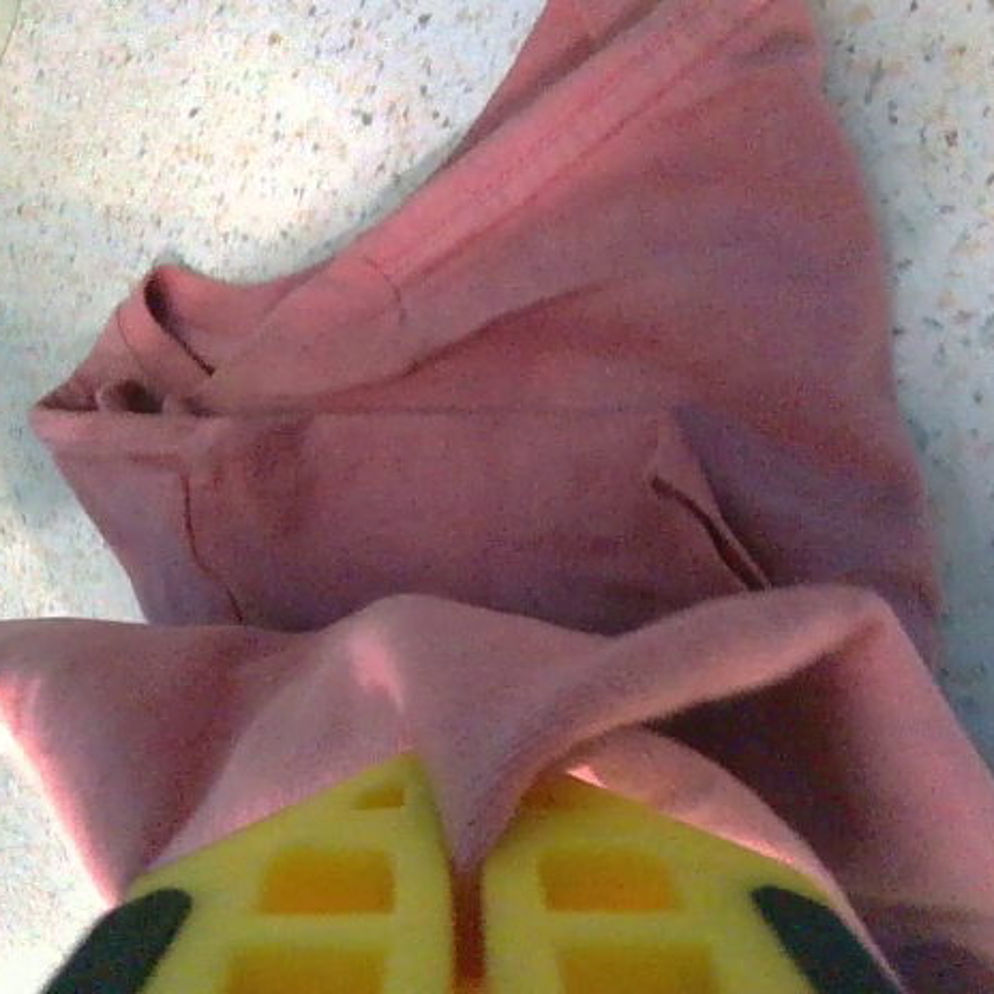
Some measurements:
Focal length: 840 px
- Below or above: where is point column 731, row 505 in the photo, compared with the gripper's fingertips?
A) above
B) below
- A) above
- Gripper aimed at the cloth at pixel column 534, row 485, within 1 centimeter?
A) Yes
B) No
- B) No
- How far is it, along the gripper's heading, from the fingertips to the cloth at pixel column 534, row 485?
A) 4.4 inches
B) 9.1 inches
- A) 4.4 inches
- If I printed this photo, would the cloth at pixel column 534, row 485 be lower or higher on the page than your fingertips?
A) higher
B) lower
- A) higher
